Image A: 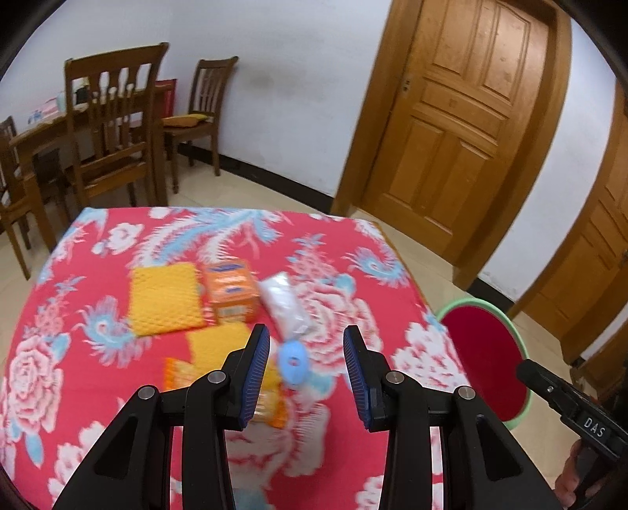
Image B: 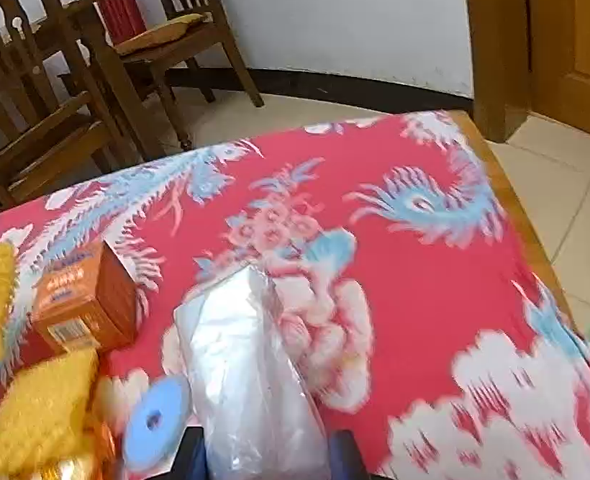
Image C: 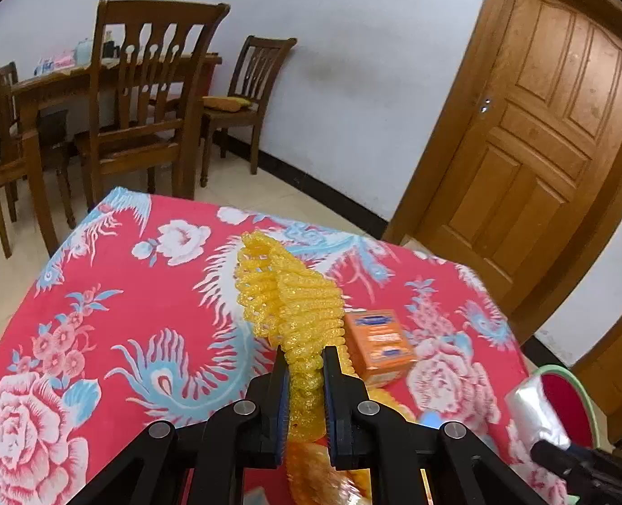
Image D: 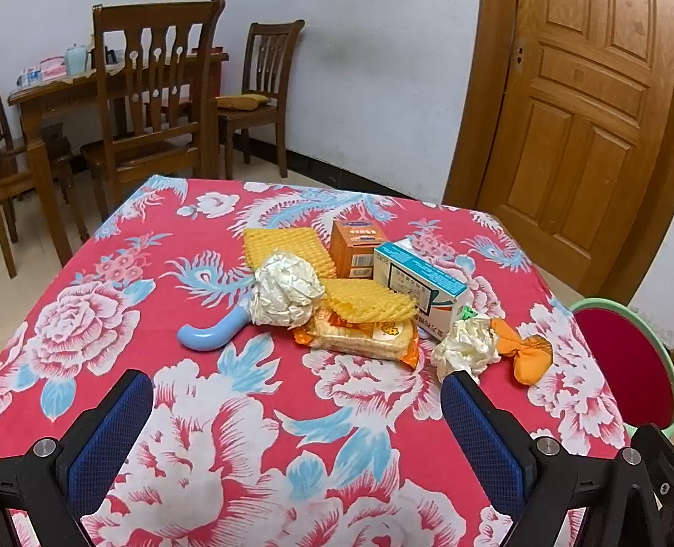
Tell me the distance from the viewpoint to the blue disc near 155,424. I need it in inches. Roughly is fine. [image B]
7 inches
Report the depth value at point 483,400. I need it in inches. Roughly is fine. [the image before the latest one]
8 inches
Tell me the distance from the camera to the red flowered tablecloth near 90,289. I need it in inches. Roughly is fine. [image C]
7 inches
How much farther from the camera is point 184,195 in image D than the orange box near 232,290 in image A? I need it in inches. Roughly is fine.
9 inches
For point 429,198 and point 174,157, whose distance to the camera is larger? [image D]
point 429,198
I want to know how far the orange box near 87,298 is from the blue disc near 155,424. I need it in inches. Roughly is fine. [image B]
3 inches
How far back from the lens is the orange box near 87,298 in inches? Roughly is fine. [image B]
8 inches
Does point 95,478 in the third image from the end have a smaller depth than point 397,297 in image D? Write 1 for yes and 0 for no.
1
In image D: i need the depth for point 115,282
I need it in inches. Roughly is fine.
11 inches
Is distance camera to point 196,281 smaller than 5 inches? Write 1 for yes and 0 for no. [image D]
0
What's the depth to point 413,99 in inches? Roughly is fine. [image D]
54 inches
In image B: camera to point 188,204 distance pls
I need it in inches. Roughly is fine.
13 inches
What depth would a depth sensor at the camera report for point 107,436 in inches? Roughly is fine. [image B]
7 inches
